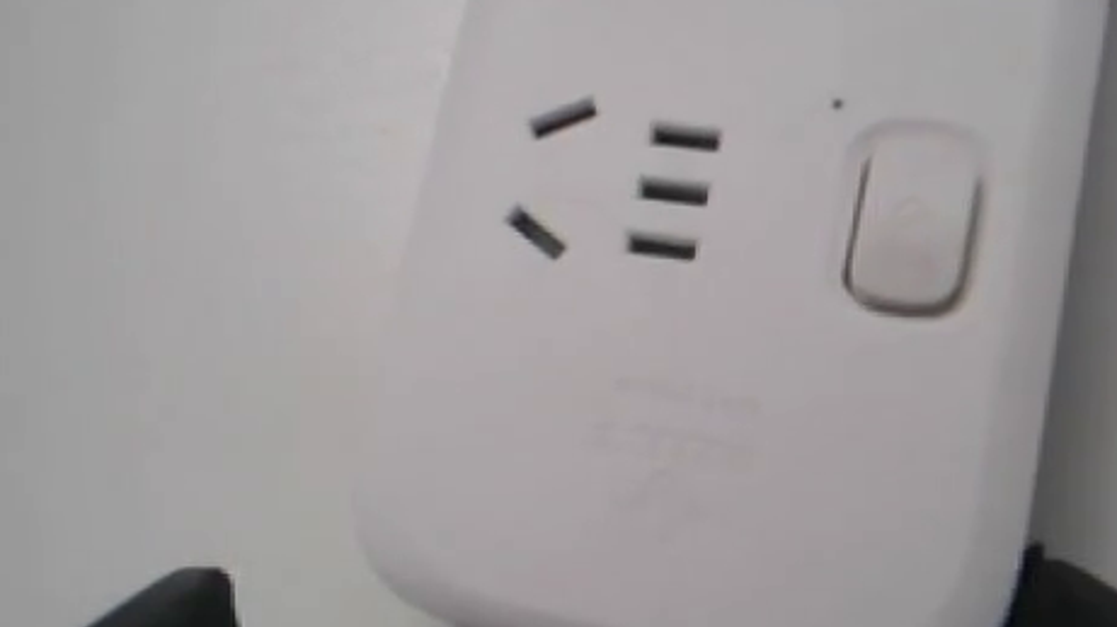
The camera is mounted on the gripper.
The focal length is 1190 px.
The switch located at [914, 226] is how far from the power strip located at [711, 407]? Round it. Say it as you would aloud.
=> one inch
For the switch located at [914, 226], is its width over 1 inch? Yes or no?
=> no
